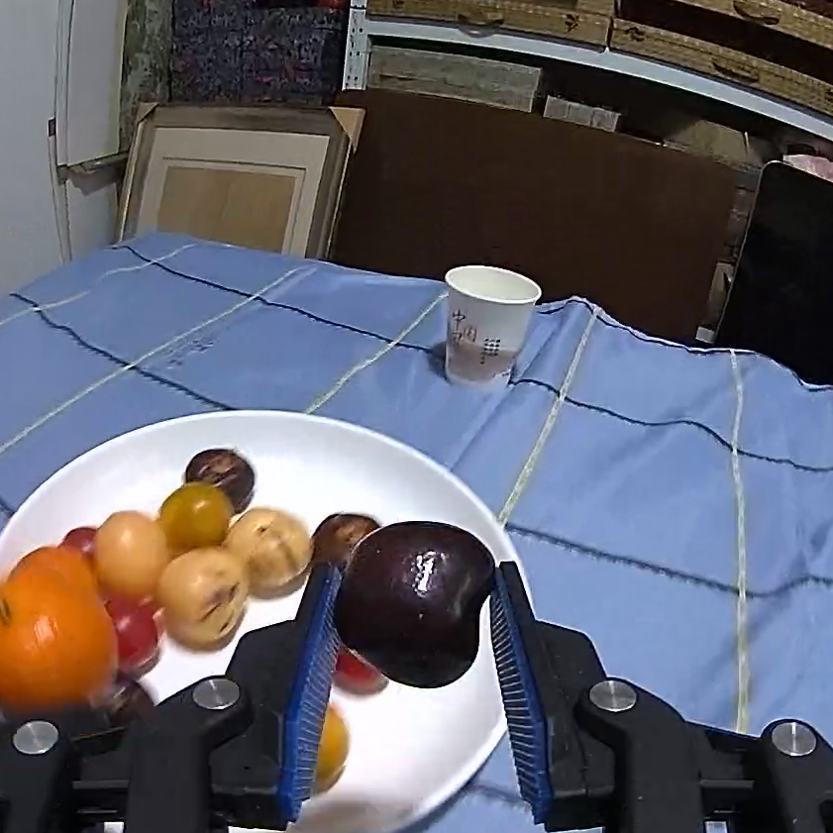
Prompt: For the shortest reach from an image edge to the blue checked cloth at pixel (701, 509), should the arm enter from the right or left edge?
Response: right

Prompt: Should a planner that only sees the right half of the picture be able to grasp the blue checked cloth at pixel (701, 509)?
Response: yes

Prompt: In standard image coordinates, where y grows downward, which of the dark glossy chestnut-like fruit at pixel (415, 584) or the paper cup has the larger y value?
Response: the dark glossy chestnut-like fruit

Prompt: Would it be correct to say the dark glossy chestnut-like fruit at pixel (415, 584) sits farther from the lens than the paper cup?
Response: no

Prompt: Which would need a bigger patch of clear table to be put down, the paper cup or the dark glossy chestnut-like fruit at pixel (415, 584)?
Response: the paper cup

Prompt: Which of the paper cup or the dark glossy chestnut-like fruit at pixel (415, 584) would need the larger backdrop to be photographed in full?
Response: the paper cup

